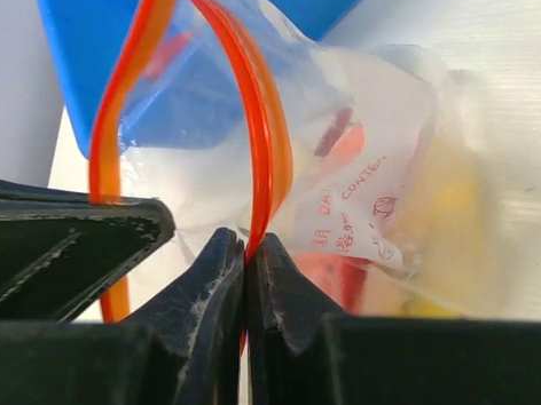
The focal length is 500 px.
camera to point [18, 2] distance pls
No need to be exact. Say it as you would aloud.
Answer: sixty-five centimetres
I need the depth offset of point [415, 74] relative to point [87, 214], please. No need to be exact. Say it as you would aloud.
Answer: eighteen centimetres
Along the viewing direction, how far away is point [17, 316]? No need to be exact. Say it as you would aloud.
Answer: nineteen centimetres
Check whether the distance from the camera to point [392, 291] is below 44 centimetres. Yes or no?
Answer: yes
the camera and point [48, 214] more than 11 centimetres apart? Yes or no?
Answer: yes
